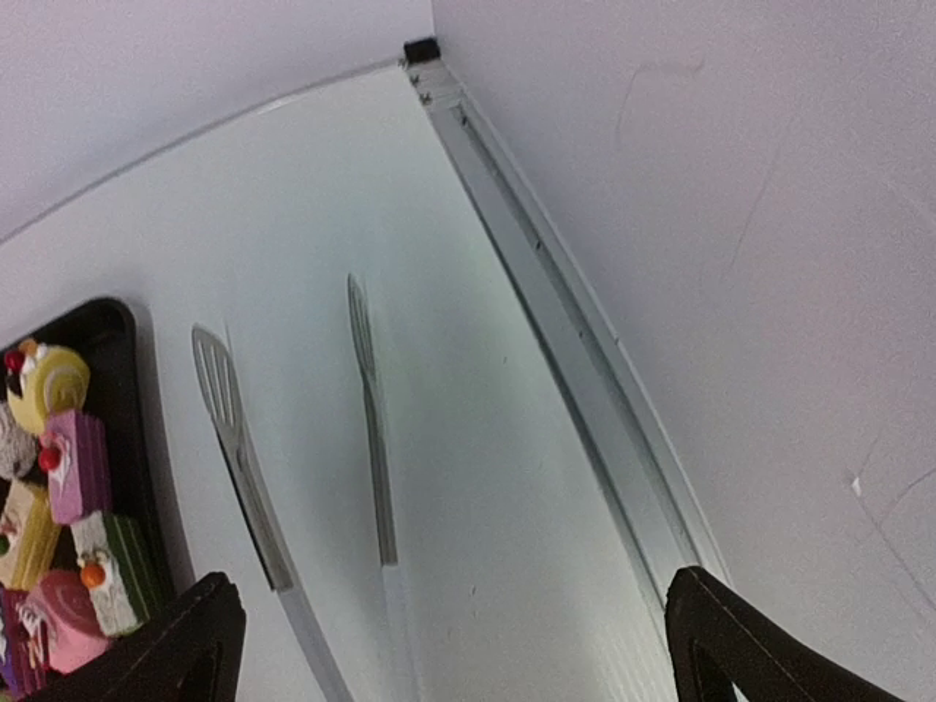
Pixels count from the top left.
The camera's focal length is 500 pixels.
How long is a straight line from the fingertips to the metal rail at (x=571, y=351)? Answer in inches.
approx. 8.3 inches
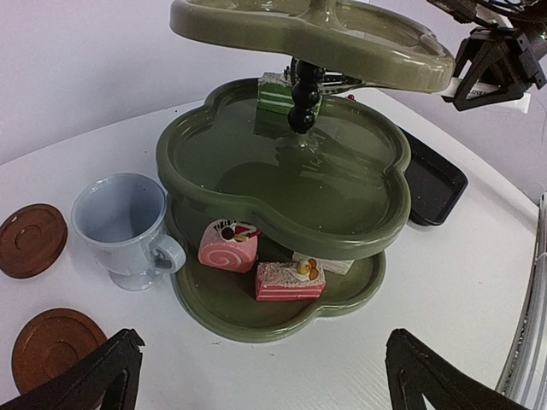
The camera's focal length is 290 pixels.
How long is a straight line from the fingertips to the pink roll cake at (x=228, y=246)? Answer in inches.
approx. 7.3 inches
